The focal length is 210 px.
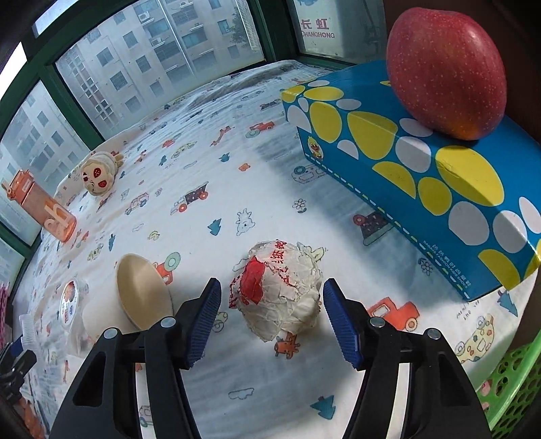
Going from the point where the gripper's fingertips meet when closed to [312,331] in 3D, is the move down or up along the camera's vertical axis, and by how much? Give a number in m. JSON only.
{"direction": "down", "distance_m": 0.033}

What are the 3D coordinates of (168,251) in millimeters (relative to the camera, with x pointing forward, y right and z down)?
(204, -108, 23)

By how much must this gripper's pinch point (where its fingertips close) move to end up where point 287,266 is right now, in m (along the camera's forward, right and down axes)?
(-0.017, 0.009, -0.017)

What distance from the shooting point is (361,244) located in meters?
0.152

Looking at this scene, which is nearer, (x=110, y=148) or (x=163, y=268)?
(x=163, y=268)

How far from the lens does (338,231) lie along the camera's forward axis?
0.164 metres

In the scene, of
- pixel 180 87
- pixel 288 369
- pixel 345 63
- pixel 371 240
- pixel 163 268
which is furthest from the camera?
pixel 180 87

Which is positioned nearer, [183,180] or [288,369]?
[288,369]

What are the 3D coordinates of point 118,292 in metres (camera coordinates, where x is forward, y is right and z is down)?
(0.117, -0.109, 0.045)

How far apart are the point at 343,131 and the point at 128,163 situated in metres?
0.450

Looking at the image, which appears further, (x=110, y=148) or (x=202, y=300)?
(x=110, y=148)

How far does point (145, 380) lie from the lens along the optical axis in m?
0.131

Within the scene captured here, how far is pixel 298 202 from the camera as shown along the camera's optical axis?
0.192 metres

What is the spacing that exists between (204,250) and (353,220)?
0.139m

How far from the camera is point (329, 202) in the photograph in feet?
0.598

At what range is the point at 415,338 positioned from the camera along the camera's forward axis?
65 millimetres

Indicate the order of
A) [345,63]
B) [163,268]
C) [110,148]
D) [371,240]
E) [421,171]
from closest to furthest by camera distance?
[421,171]
[371,240]
[163,268]
[345,63]
[110,148]

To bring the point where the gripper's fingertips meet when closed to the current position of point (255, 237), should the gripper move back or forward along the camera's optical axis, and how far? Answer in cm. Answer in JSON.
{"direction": "forward", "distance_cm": 5.5}

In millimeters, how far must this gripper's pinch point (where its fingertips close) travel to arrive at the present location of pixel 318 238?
61

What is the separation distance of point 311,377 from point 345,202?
0.475 feet

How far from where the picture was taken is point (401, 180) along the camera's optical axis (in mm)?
102

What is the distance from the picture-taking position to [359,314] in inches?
3.18

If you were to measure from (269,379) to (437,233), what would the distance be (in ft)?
0.482

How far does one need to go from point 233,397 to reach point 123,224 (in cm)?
27.4

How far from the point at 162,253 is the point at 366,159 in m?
0.212

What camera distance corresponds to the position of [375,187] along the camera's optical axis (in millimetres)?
137

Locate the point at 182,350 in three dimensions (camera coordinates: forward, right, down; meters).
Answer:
(0.062, -0.032, 0.044)
